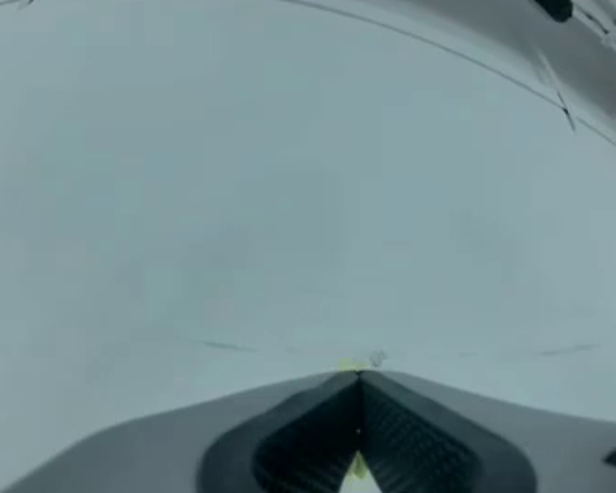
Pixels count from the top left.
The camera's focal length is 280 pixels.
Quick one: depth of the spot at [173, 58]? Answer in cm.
55.7

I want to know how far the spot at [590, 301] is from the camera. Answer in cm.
51.7

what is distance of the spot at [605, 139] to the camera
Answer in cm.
85.2

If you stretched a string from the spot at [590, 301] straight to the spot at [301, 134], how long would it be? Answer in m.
0.852

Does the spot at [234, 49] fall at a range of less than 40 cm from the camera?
no

